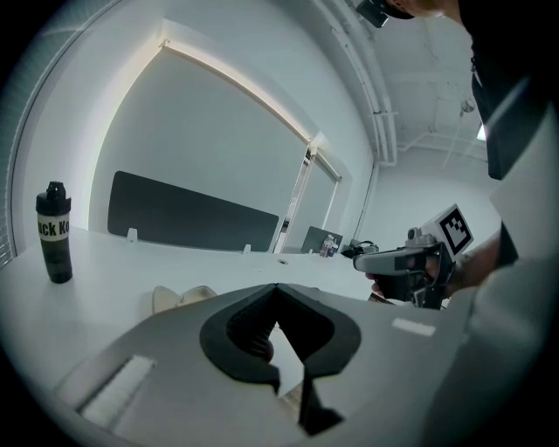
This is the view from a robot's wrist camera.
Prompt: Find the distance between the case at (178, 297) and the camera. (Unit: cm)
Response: 25.0 centimeters.

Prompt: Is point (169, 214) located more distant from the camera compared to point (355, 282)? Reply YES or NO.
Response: NO.

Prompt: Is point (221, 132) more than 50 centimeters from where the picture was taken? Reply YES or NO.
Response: YES.

